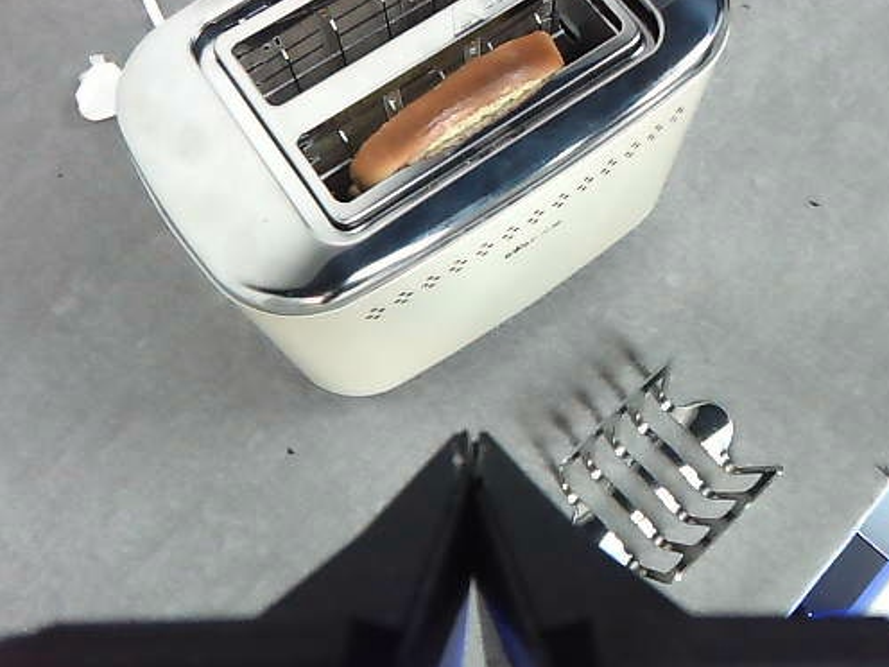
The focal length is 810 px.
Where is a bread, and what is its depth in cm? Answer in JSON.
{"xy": [499, 79], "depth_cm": 32.5}
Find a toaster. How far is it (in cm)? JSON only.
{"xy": [251, 97], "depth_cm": 33.1}
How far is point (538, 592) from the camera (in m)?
0.082
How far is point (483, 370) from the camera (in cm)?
48.1
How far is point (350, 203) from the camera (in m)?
0.315
